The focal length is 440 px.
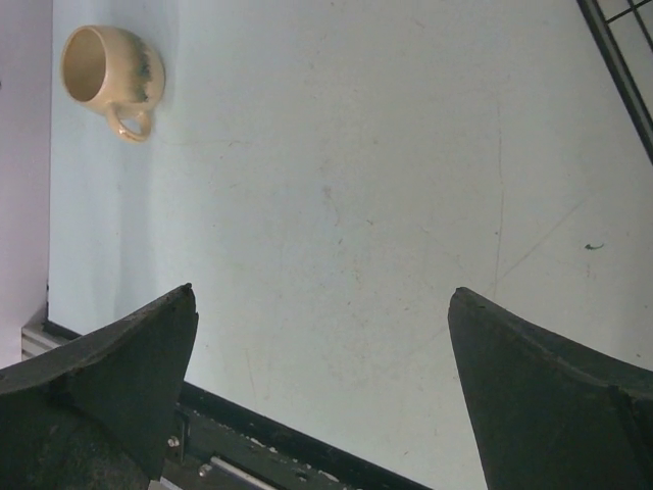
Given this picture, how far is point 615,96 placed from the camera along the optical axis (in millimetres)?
319

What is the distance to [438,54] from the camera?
38.0 centimetres

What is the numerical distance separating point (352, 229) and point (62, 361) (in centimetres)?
36.1

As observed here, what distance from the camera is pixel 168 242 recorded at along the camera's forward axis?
566 mm

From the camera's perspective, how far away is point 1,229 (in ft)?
2.347

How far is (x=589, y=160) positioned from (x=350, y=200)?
204 millimetres

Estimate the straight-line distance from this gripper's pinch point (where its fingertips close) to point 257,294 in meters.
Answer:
0.361

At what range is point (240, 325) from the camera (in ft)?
1.697

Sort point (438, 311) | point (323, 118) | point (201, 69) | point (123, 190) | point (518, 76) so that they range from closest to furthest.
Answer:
1. point (518, 76)
2. point (438, 311)
3. point (323, 118)
4. point (201, 69)
5. point (123, 190)

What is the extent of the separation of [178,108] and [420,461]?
18.81 inches

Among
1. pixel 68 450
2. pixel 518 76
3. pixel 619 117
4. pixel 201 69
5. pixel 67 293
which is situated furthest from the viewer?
pixel 67 293

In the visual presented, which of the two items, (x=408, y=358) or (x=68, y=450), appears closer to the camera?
(x=68, y=450)

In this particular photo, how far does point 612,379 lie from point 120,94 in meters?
0.530

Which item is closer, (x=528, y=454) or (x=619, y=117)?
(x=528, y=454)

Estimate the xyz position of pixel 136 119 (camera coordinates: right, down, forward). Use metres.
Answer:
(-0.232, -0.152, 0.533)

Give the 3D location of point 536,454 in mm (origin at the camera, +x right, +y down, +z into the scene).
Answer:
(42, 42, 88)

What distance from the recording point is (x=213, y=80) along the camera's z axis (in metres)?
0.505

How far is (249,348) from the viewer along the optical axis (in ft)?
1.683

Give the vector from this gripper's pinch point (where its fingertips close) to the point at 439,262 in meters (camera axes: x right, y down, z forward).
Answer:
(0.103, -0.001, 0.246)

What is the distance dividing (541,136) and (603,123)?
0.139 ft

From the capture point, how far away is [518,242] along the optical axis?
0.361m

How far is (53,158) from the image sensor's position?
68.3cm

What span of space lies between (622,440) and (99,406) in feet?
0.292

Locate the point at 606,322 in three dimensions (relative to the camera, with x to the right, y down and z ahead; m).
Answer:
(0.215, 0.059, 0.335)

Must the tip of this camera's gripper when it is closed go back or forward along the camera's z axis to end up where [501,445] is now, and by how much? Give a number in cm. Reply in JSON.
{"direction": "back", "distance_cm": 4.5}

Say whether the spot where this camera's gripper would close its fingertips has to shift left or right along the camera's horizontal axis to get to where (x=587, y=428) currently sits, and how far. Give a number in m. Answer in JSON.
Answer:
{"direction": "right", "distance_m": 0.044}

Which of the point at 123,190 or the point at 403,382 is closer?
the point at 403,382
